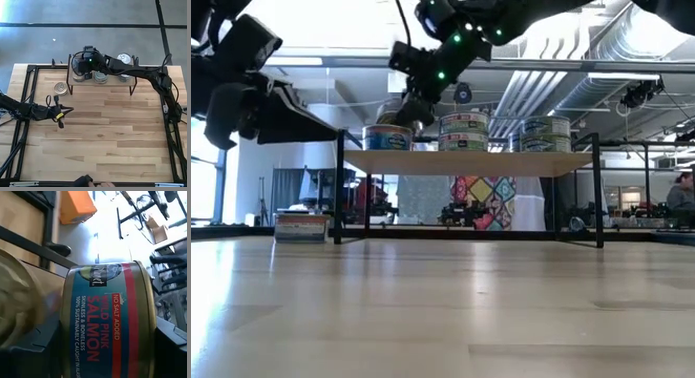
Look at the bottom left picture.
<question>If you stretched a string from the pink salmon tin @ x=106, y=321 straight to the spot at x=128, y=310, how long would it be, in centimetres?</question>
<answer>1.1 cm</answer>
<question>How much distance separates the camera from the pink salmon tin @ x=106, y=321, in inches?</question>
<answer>3.0 in</answer>
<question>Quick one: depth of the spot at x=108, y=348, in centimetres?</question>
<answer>7.5 cm</answer>
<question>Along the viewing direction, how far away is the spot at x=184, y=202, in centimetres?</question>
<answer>379.3 cm</answer>
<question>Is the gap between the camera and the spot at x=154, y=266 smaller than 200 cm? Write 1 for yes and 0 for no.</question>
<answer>0</answer>
